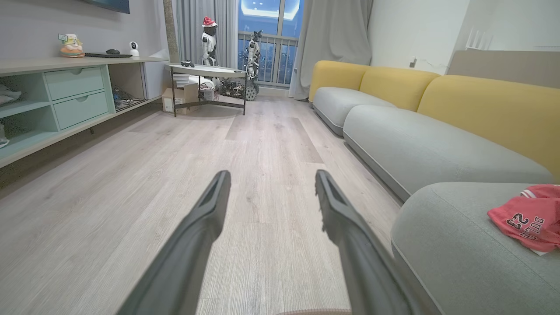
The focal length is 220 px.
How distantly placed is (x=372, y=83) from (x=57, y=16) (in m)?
2.751

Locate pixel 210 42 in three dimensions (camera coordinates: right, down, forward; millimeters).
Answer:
(-920, -1471, 2902)

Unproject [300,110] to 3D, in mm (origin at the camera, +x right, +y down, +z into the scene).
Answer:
(293, -521, 2795)

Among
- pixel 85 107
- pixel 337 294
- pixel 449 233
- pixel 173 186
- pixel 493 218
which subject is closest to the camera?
pixel 493 218

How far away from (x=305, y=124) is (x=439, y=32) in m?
1.521

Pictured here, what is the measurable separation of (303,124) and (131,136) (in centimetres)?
148.7

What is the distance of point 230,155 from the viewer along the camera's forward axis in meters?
1.400

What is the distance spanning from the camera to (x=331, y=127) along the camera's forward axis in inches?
80.47

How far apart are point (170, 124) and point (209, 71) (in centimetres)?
58.2

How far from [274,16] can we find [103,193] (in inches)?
136.10

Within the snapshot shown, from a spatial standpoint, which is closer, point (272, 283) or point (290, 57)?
point (272, 283)

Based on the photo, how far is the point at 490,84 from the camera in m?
1.226

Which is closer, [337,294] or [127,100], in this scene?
[337,294]

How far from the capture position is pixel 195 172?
3.844 ft

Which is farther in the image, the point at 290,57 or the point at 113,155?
the point at 290,57

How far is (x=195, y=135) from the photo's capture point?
1.634 metres

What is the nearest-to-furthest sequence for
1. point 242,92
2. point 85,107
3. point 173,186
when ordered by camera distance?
point 173,186
point 85,107
point 242,92

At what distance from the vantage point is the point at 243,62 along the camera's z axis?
3.388 m

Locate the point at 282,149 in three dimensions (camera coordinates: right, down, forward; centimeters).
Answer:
(3.4, -0.4, 157.2)

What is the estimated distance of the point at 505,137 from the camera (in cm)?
108.5

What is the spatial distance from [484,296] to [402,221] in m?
0.271

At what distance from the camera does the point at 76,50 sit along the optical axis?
4.235 ft

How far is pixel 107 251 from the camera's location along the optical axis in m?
0.672
